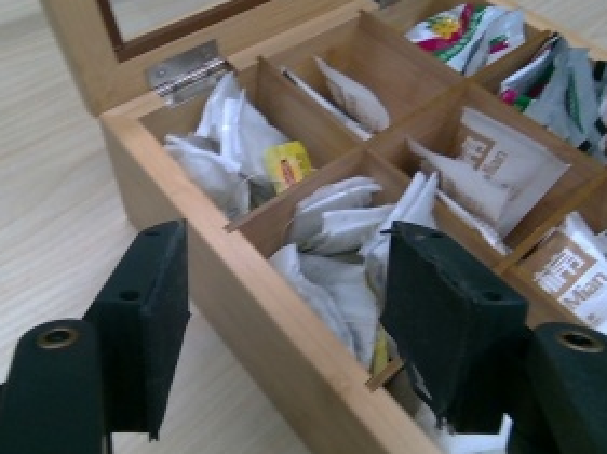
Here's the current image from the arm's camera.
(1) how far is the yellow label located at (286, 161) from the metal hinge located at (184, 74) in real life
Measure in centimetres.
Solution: 6 centimetres
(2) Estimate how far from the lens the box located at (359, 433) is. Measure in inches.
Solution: 6 inches
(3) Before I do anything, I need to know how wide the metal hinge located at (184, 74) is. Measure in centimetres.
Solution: 2 centimetres
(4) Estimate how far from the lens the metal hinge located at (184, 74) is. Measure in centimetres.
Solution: 21 centimetres
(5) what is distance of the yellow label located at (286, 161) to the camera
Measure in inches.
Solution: 8 inches
